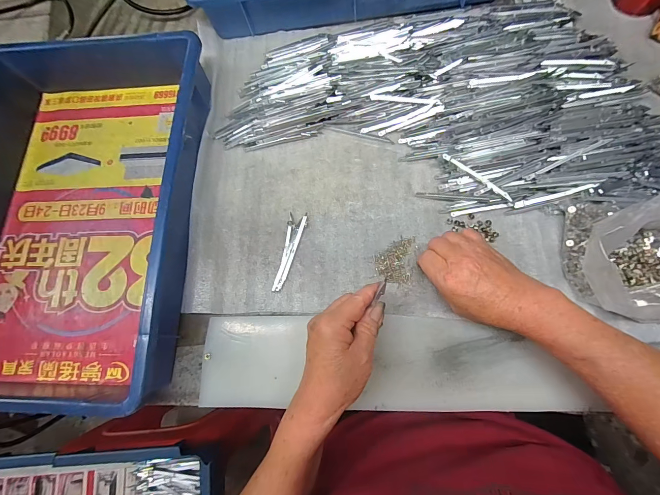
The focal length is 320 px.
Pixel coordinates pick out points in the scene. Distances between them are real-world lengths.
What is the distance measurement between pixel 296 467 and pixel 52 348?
322 millimetres

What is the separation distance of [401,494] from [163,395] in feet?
0.84

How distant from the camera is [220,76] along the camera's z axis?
443 mm

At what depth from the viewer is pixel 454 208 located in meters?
0.37

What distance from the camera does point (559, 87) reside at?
0.36m

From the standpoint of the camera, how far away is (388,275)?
35.6cm

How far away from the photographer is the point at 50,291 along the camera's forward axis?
0.38 m

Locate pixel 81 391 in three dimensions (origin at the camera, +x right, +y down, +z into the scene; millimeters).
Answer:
(-271, 157, 346)

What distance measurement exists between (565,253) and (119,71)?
57.9 centimetres

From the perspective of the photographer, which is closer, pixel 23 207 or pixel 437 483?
pixel 437 483

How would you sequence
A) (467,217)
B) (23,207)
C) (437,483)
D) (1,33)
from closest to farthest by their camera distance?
1. (437,483)
2. (467,217)
3. (23,207)
4. (1,33)

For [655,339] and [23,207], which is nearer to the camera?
[655,339]

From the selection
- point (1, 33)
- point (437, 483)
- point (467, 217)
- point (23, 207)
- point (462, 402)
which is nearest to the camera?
point (437, 483)

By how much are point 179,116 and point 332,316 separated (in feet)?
0.94

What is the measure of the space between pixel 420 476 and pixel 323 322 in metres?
0.14

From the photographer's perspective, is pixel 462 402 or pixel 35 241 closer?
pixel 462 402

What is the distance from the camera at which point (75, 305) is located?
0.37 meters

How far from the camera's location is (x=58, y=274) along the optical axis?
0.39m

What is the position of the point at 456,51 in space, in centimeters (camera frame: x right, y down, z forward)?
(15.5, -24.1, 39.0)

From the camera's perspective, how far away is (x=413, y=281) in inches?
13.90

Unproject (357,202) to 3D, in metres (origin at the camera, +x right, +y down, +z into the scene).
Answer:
(0.033, -0.055, 0.385)

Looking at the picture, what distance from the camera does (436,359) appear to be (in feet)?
1.05

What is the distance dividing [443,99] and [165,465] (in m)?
0.59
